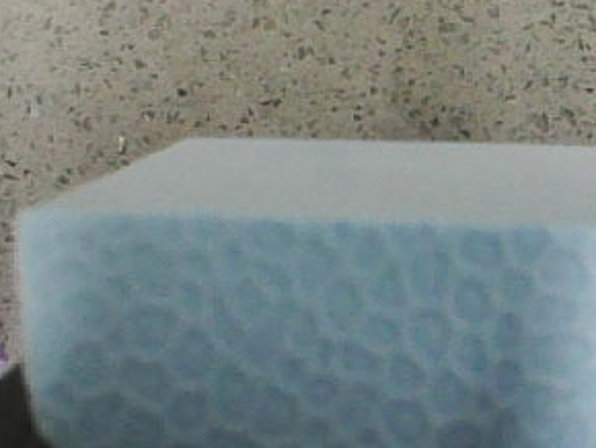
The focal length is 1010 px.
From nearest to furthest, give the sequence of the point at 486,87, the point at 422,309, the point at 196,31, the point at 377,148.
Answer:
the point at 422,309
the point at 377,148
the point at 486,87
the point at 196,31

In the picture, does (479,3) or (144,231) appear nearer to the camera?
(144,231)

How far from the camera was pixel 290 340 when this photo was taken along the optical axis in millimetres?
84

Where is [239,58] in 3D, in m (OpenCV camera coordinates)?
(-0.015, -0.041, 0.249)

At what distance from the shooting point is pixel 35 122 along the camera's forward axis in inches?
10.32

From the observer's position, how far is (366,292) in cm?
8.2

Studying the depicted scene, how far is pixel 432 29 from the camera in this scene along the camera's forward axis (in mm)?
237

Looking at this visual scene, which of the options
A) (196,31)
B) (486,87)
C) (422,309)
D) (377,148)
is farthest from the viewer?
(196,31)

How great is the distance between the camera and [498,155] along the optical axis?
4.72 inches

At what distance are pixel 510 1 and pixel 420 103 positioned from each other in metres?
0.033

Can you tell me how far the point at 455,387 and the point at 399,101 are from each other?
0.161m

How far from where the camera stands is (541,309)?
0.266ft

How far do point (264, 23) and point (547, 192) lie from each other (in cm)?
16.2

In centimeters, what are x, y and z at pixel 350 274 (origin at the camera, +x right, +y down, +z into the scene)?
(0.4, 0.4, 8.2)

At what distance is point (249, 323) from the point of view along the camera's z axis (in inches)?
3.29

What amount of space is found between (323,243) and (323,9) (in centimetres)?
17.1

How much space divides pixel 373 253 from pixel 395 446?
16mm

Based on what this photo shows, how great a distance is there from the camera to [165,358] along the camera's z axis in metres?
0.085

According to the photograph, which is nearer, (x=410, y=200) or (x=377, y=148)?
(x=410, y=200)

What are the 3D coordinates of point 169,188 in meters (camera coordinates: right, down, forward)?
(-0.012, -0.003, 0.093)

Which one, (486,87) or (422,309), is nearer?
(422,309)

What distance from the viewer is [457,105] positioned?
234 mm
